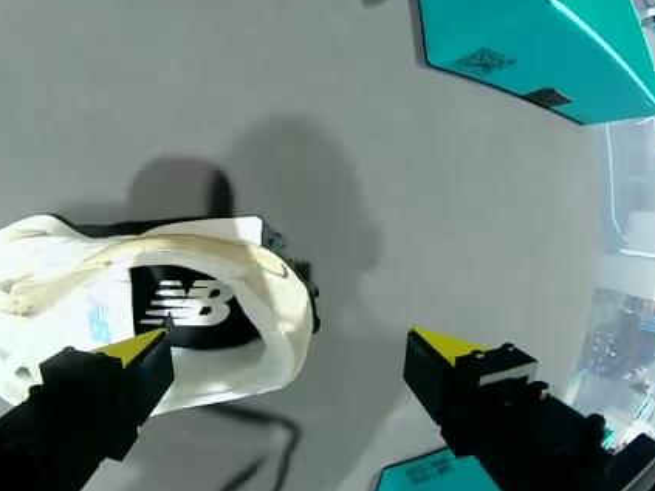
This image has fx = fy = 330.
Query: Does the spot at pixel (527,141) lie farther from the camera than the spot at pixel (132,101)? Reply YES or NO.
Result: YES.
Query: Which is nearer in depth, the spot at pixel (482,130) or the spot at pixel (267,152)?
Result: The spot at pixel (267,152).
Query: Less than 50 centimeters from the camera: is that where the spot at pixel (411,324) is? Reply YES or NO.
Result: YES.
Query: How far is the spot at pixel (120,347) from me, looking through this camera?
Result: 8.2 centimeters.
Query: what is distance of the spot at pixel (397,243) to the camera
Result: 25.6 centimeters.
